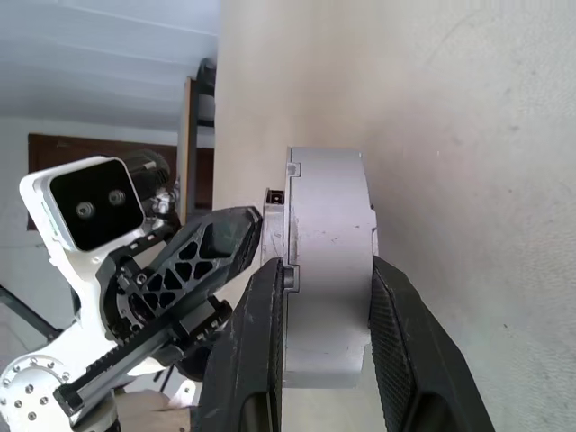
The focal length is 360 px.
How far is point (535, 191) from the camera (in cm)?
8.9
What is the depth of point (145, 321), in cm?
15.2
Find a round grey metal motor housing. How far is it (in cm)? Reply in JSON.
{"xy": [328, 261], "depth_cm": 9.0}
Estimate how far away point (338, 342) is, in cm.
9.4
